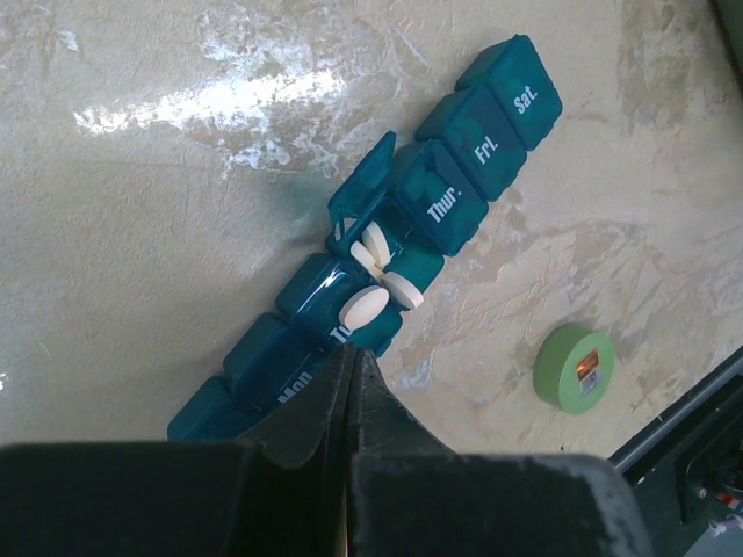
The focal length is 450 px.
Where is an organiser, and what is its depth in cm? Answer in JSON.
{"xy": [509, 66], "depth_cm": 17.3}
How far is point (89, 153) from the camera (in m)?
0.130
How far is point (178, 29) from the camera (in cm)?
13.5
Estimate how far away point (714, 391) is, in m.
0.392
